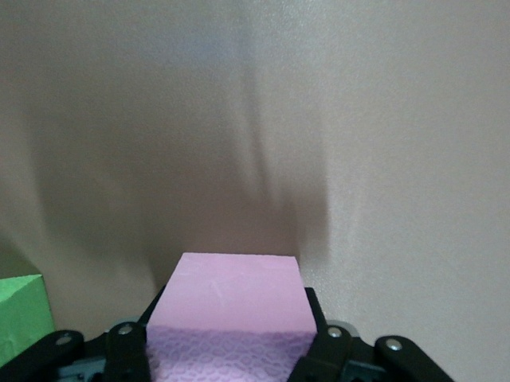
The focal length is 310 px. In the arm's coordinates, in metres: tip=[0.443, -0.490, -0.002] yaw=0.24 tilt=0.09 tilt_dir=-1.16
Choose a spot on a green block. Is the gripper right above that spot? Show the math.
Green block: at (22, 314)
Where the gripper would land: (238, 304)
Gap right in the image ≈ -0.105 m
Gap up in the image ≈ 0.007 m, ignoring height (the point only appears below the landing spot because of the viewpoint)
Image right, in the arm's axes = (cos(yaw), sin(yaw)) = (cos(0.24), sin(0.24)) = (0.971, 0.238)
Image up, in the arm's axes = (-sin(yaw), cos(yaw)) = (-0.238, 0.971)
Move = gap right × image right + gap up × image up = -0.105 × (0.971, 0.238) + 0.007 × (-0.238, 0.971) = (-0.104, -0.018) m
Goal = tip + move = (0.443, -0.490) + (-0.104, -0.018) = (0.339, -0.508) m
Distance to move = √((-0.104)² + (-0.018)²) = 0.106 m
Lined up (within 0.02 m)? 0.106 ≥ 0.02, so no
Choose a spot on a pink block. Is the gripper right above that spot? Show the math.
Pink block: at (231, 305)
Where the gripper would land: (238, 304)
Gap right in the image ≈ 0.000 m
Gap up in the image ≈ 0.025 m
Image right, in the arm's axes = (cos(yaw), sin(yaw)) = (cos(0.24), sin(0.24)) = (0.971, 0.238)
Image up, in the arm's axes = (-sin(yaw), cos(yaw)) = (-0.238, 0.971)
Move = gap right × image right + gap up × image up = 0.000 × (0.971, 0.238) + 0.025 × (-0.238, 0.971) = (-0.006, 0.024) m
Goal = tip + move = (0.443, -0.490) + (-0.006, 0.024) = (0.437, -0.466) m
Distance to move = √((-0.006)² + 0.024²) = 0.025 m
Lined up (within 0.02 m)? 0.025 ≥ 0.02, so no
